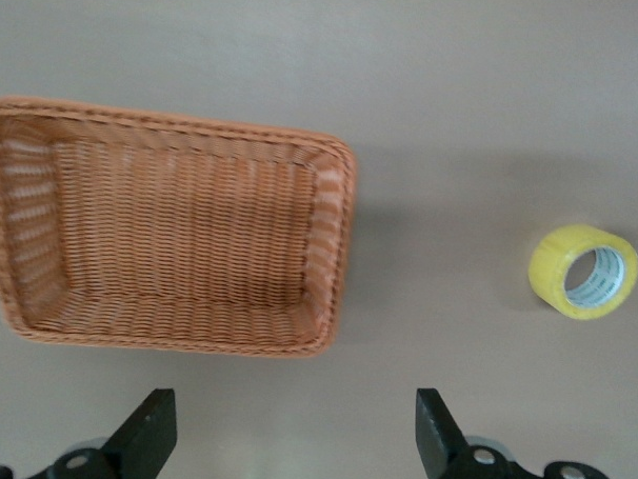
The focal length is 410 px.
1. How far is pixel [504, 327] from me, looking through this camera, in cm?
Looks like 53.8 cm.
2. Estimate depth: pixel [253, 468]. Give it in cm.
The camera is 56.0 cm from pixel [253, 468].
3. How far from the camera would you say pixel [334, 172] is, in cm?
Depth: 41.5 cm.
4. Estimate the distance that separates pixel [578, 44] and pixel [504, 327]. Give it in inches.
Straight line: 13.7 in.
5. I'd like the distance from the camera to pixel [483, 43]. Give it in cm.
Maybe 43.6 cm.
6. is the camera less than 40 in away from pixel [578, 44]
Yes
